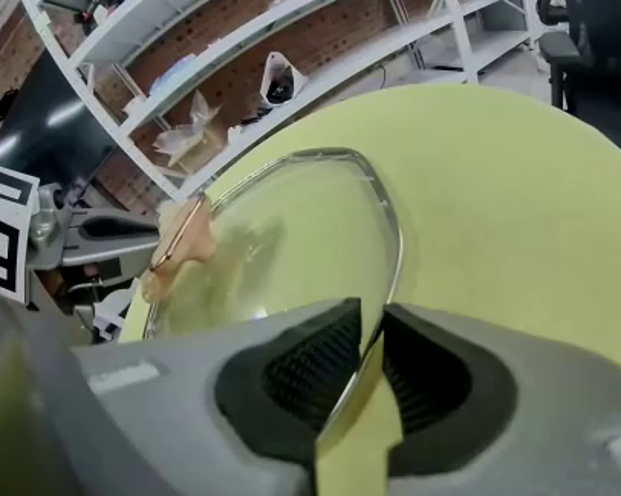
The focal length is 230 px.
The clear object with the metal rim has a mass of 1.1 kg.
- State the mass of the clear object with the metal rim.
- 1.1 kg
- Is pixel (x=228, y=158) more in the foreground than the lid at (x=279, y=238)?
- no
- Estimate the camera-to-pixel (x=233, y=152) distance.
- 113.0 cm
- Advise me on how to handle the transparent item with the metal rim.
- Grip it firmly but gently by its rim and keep it steady, since it may be made of glass and could break if dropped.
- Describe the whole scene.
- A gripper with black ribbed fingertips holds the metal rim of a clear, lid-like object over a yellow-green surface, while another gripper is near its far side. Behind it are white shelves holding a few bags and other items against a brick wall. A dark chair stands at the upper right.
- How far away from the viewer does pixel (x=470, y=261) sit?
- 10.7 cm
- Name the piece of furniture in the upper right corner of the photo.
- A black office chair.
